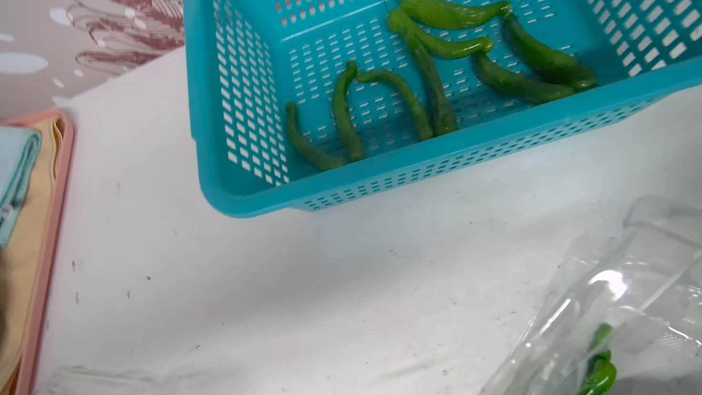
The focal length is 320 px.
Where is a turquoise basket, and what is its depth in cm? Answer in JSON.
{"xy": [667, 26], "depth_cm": 21.8}
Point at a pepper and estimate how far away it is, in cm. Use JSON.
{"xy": [388, 77], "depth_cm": 28.8}
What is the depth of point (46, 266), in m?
0.339
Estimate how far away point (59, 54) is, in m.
0.373
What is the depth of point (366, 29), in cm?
32.7
